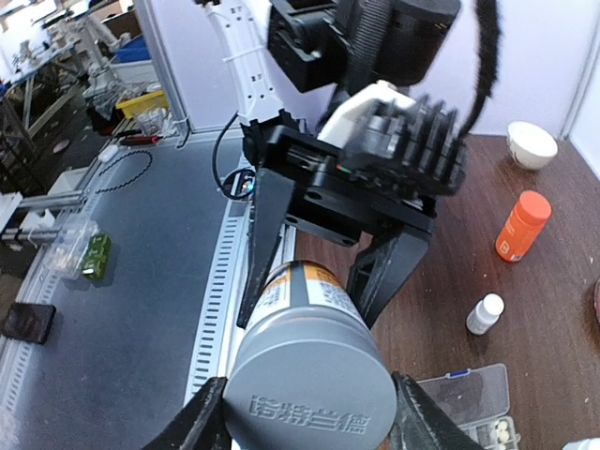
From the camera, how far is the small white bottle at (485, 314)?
0.331 m
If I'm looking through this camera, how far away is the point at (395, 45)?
0.148 m
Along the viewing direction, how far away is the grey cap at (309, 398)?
0.077 m
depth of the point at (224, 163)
0.644 m
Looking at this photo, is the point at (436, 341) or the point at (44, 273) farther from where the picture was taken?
the point at (44, 273)
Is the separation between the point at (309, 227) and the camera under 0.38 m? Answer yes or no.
yes
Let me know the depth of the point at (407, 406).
0.074 m
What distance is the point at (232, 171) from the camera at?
0.619 m
